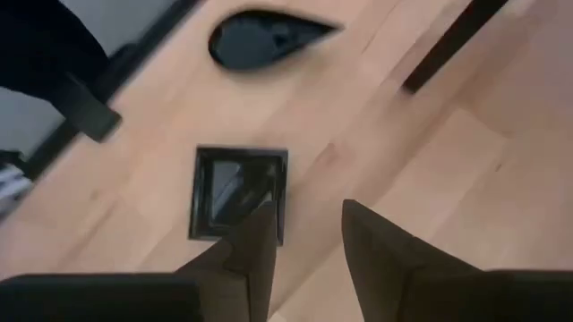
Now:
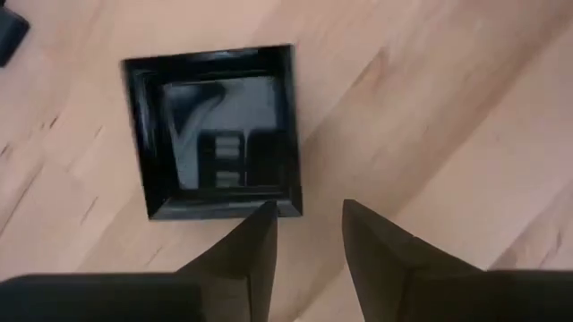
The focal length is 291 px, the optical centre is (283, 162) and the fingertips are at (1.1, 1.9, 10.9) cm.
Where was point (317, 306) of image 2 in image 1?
[291, 302]
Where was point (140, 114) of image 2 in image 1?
[197, 177]
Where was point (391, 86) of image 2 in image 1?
[336, 164]
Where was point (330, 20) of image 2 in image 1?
[302, 125]
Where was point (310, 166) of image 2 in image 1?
[289, 210]
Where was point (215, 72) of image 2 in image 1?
[243, 157]
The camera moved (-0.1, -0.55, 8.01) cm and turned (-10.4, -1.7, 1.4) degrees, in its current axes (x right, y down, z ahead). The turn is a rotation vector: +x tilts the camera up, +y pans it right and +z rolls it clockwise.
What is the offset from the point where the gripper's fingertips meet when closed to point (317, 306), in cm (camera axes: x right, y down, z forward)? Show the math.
Match in image 1: (291, 302)
Lens distortion: small
With the camera's turn undone = (291, 302) rotated by (10.4, 1.7, -1.4) degrees = (301, 241)
Shift in y = 241 - 306 = -65 px
Pixels from centre = 241 - 162 = 79 px
Depth = (focal length · move down - pixels from centre · move ahead) / shift = (291 · (-0.55) - 79 · 8.01) / (-65) = (-160.05 - 632.79) / (-65) = -792.84 / (-65) = 12.2 cm
Right of the camera = (x - centre x) · depth / focal length = (317 - 283) · 12.2 / 291 = 1.4 cm
Down from the camera = (y - centre y) · depth / focal length = (306 - 162) · 12.2 / 291 = 6.0 cm
From the fingertips = (right, down, depth) - fingertips = (1.4, 6.0, 12.2) - (1.1, 1.9, 10.9) = (0.3, 4.1, 1.3) cm
Between the fingers? no
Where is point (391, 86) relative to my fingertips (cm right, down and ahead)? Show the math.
Match in image 1: (336, 164)
Lens distortion: small
With the camera's turn undone = (336, 164) rotated by (10.4, 1.7, -1.4) degrees = (345, 109)
Shift in x = 345 - 391 = -46 px
Pixels from centre = 345 - 283 = 62 px
Depth = (focal length · move right - pixels from centre · move ahead) / shift = (291 · (-0.1) - 62 · 8.01) / (-46) = (-29.1 - 496.62) / (-46) = -525.72 / (-46) = 11.4 cm
Right of the camera = (x - centre x) · depth / focal length = (391 - 283) · 11.4 / 291 = 4.2 cm
Down from the camera = (y - centre y) · depth / focal length = (86 - 162) · 11.4 / 291 = -3.0 cm
From the fingertips = (right, down, depth) - fingertips = (4.2, -3.0, 11.4) - (1.1, 1.9, 10.9) = (3.1, -4.9, 0.5) cm
Between the fingers? no
